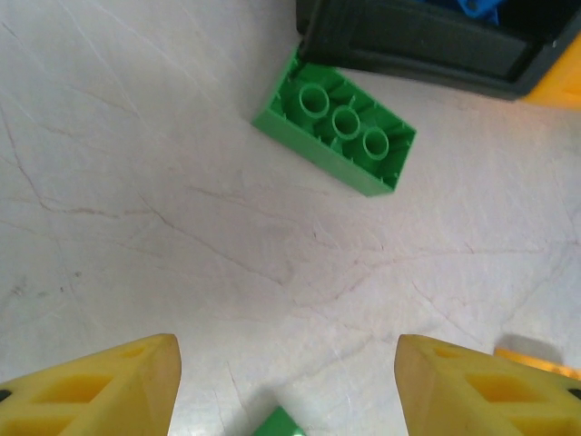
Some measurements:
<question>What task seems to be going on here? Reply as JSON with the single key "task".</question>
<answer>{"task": "picking up toy bricks"}</answer>
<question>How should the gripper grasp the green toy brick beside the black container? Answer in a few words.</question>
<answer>Gently, by its long sides</answer>
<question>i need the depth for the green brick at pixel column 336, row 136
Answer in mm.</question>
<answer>143</answer>
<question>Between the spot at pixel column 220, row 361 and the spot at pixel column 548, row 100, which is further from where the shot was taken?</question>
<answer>spot at pixel column 548, row 100</answer>
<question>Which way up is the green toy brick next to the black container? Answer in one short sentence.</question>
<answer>It is upside down, with its hollow underside facing up.</answer>
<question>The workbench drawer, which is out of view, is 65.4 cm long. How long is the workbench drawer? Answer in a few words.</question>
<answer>65.4 cm</answer>
